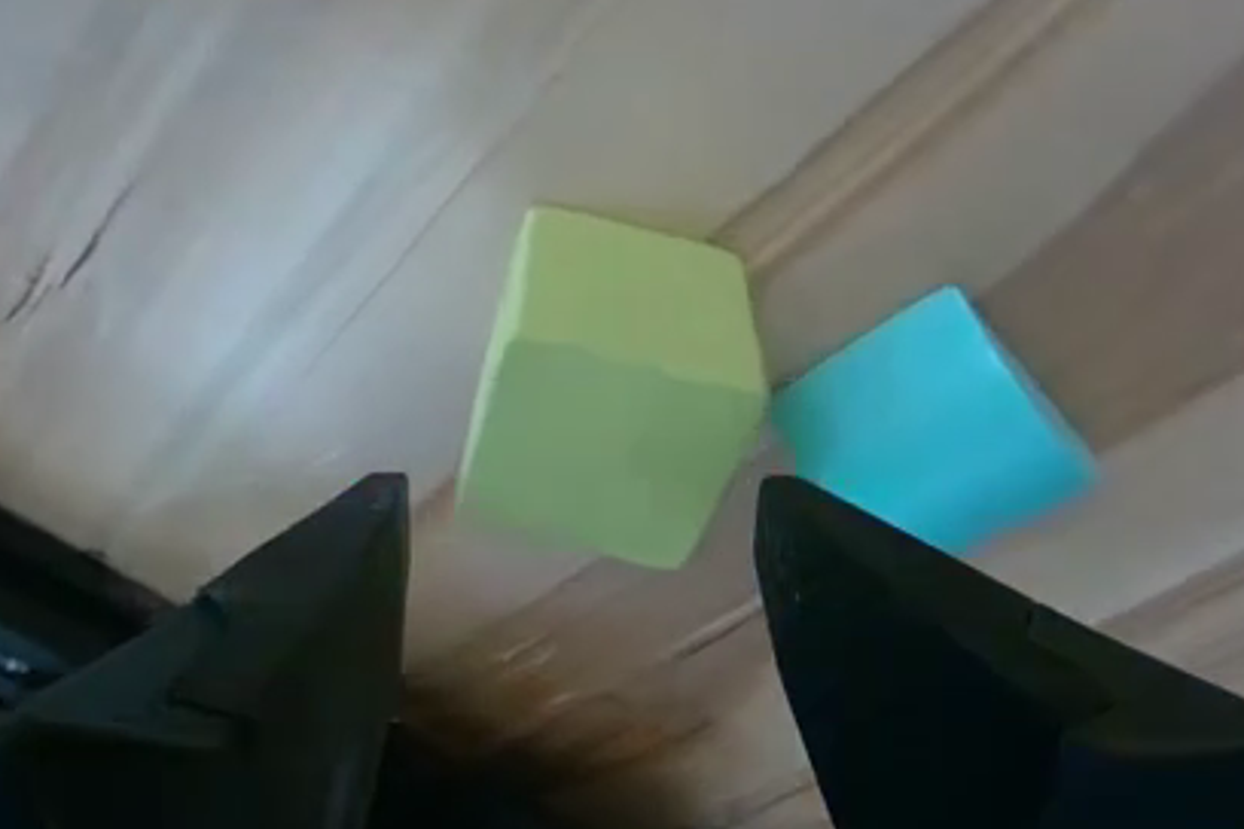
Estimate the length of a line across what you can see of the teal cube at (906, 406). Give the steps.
True size: about 3.2 cm
Opposite edges: (858, 336), (994, 535)
Size in the image = sqrt((994 - 858)^2 + (535 - 336)^2) = 241 px
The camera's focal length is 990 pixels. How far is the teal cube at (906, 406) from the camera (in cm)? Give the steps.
Depth = focal length * true size / size in the image = 990 * 3.2 / 241 = 13.1 cm
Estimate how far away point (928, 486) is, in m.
0.127
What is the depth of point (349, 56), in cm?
11.5
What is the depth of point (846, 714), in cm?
8.6
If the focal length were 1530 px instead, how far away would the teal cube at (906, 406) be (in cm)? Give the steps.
Depth = focal length * true size / size in the image = 1530 * 3.2 / 241 = 20.3 cm
